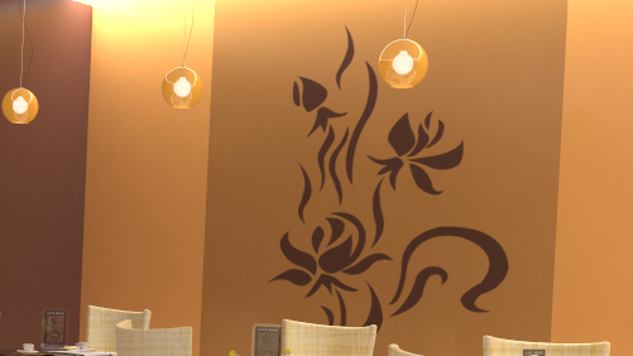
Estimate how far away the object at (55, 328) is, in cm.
843.2
